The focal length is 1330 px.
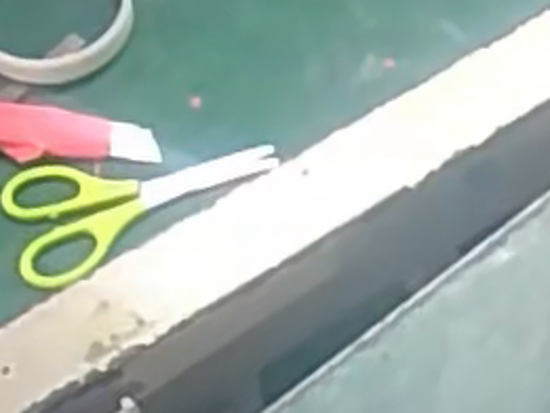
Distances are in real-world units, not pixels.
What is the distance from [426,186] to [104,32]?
18.7cm

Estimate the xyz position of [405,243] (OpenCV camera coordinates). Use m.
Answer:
(0.065, 0.018, 0.662)

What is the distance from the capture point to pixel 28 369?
598 mm

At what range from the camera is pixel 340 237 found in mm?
634

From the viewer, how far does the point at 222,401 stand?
0.662 meters

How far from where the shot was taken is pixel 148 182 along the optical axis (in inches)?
25.46

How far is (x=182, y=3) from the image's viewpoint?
0.718 meters

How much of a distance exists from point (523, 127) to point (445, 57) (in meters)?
0.057

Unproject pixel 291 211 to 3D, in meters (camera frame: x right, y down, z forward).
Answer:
(0.008, 0.002, 0.633)

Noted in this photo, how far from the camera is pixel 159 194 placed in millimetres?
644

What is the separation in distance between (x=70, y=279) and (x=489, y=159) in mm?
211

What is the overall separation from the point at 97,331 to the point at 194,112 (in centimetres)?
13.0

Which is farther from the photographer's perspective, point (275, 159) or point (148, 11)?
point (148, 11)

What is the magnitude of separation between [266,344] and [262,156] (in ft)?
0.301

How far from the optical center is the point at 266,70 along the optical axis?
68.8 centimetres

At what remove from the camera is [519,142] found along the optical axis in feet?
2.160

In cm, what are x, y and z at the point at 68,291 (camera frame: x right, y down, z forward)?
(-9.4, 3.9, 61.8)

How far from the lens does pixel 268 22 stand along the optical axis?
2.321ft

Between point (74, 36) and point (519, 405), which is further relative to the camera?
point (74, 36)
